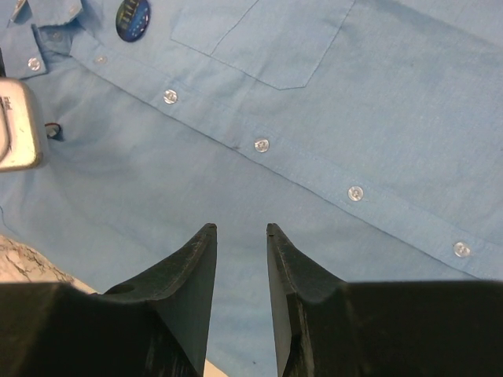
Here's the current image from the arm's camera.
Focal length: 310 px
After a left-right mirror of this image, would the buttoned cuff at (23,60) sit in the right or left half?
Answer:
right
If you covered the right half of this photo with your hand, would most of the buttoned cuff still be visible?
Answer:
yes
